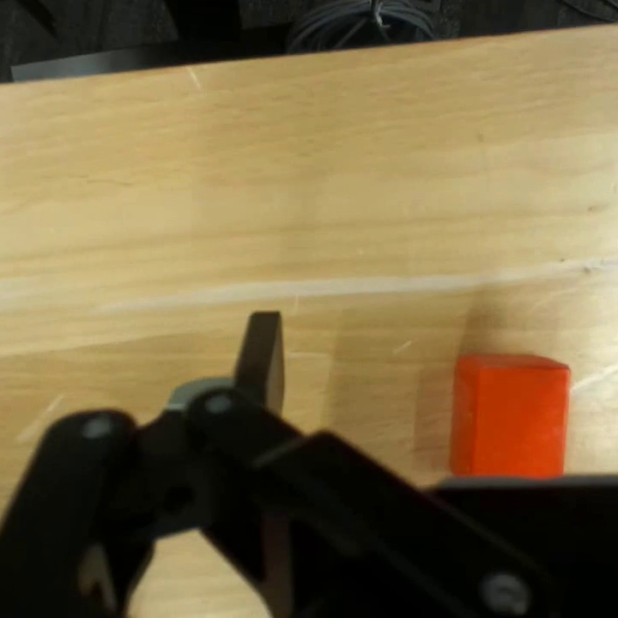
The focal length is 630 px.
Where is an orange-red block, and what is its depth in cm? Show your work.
Position in the image: (511, 415)
Edge pixels: (453, 413), (568, 418)
Size in the image = √((568 − 453)² + (418 − 413)²) = 115 px
True size ≈ 3.2 cm
Distance from the camera = focal length × true size ÷ size in the image = 630 × 3.2 ÷ 115 = 17.5 cm
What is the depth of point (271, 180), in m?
0.182
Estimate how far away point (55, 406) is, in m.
0.179
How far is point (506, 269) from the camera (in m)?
0.192
